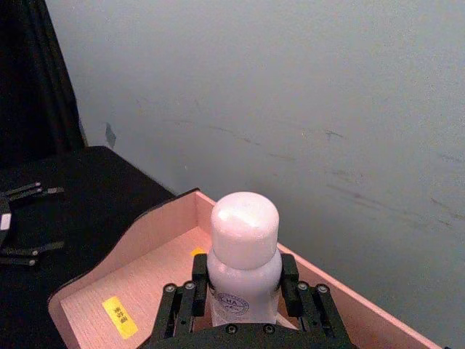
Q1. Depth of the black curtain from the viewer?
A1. 82.6 centimeters

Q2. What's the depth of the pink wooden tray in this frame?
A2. 34.1 centimeters

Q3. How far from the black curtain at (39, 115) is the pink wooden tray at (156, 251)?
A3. 72.4 centimeters

